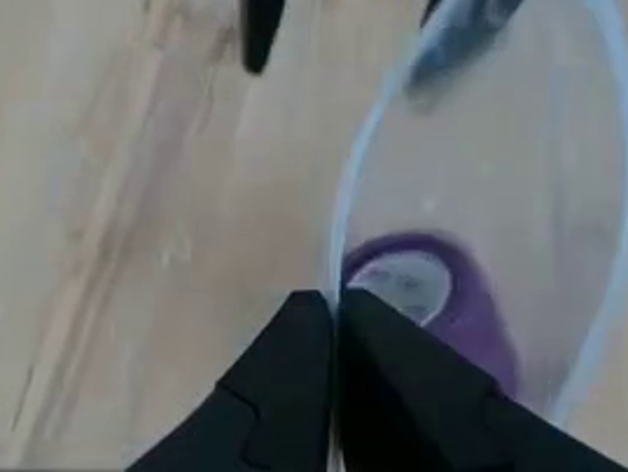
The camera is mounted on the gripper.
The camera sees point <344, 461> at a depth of 9.3 centimetres.
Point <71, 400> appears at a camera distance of 24.9 centimetres.
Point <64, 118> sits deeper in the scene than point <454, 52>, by 10.9 centimetres.
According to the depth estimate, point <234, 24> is 31.7 centimetres from the camera.
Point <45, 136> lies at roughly 28.7 centimetres from the camera.
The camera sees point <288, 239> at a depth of 28.1 centimetres.
